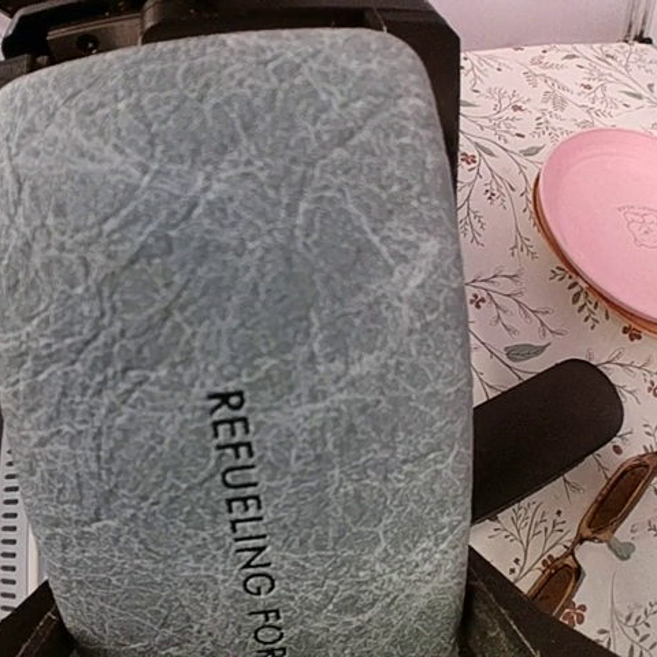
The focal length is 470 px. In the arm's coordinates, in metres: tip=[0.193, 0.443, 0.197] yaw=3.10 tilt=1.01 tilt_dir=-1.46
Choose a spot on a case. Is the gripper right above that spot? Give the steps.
Case: pixel (225, 315)
Going straight down, the gripper lands at: (273, 564)
Offset right in the image ≈ 0.009 m (as if seen from straight overhead; perspective puts the point's pixel left of the landing spot)
Offset up in the image ≈ 0.025 m
Image right, in the arm's axes = (cos(yaw), sin(yaw)) = (cos(3.10), sin(3.10)) = (-0.999, 0.042)
Image up, in the arm's axes = (-sin(yaw), cos(yaw)) = (-0.042, -0.999)
Move = offset right * image right + offset up * image up = 0.009 * (-0.999, 0.042) + 0.025 * (-0.042, -0.999) = (-0.010, -0.025) m
Goal = tip + move = (0.193, 0.443) + (-0.010, -0.025) = (0.183, 0.418) m
Distance to move = sqrt((-0.010)^2 + (-0.025)^2) = 0.027 m
Lined up (within 0.02 m)? 0.027 >= 0.02, so no
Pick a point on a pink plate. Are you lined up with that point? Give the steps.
Pink plate: pixel (628, 226)
Going straight down, the gripper lands at: (273, 564)
Offset right in the image ≈ 0.255 m
Offset up in the image ≈ 0.208 m
Image right, in the arm's axes = (cos(yaw), sin(yaw)) = (cos(3.10), sin(3.10)) = (-0.999, 0.042)
Image up, in the arm's axes = (-sin(yaw), cos(yaw)) = (-0.042, -0.999)
Move = offset right * image right + offset up * image up = 0.255 * (-0.999, 0.042) + 0.208 * (-0.042, -0.999) = (-0.263, -0.197) m
Goal = tip + move = (0.193, 0.443) + (-0.263, -0.197) = (-0.070, 0.246) m
Distance to move = sqrt((-0.263)^2 + (-0.197)^2) = 0.329 m
Lined up (within 0.02 m)? 0.329 >= 0.02, so no
